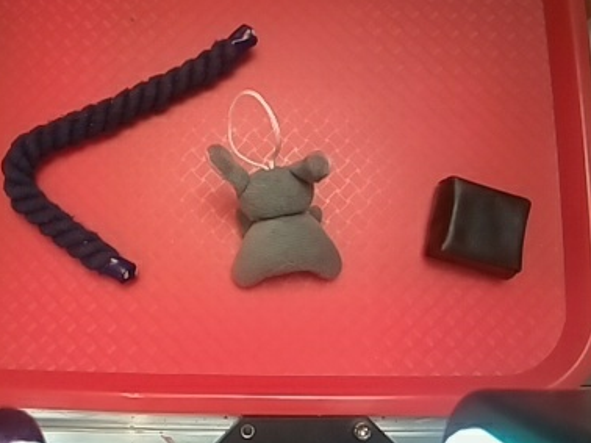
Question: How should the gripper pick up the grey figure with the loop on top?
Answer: Grip it gently around the body and avoid pulling on the thin loop.

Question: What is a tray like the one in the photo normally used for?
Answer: carrying or holding items

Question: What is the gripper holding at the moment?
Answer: nothing

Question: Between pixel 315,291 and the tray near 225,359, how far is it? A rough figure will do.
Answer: 6 cm.

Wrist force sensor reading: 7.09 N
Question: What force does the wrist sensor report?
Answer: The wrist sensor reports a force of 7.09 N.

